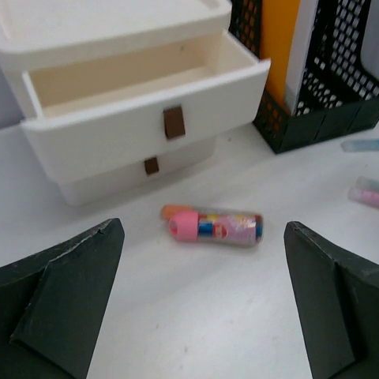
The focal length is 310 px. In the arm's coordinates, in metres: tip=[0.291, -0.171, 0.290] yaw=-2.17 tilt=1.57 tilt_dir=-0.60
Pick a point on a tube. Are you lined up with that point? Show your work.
Tube: at (218, 226)
Where the gripper would land if lowered vertically: (187, 355)
Error right in the image ≈ 0.035 m
Error up in the image ≈ 0.157 m
Image right, in the arm's axes = (cos(yaw), sin(yaw)) = (cos(-2.17), sin(-2.17)) = (-0.564, -0.826)
Image up, in the arm's axes = (-sin(yaw), cos(yaw)) = (0.826, -0.564)
Move = error right × image right + error up × image up = 0.035 × (-0.564, -0.826) + 0.157 × (0.826, -0.564) = (0.110, -0.117) m
New position = tip + move = (0.291, -0.171) + (0.110, -0.117) = (0.401, -0.288) m
Distance to move = √(0.110² + (-0.117)²) = 0.161 m
Lined up (within 0.02 m)? 0.161 ≥ 0.02, so no
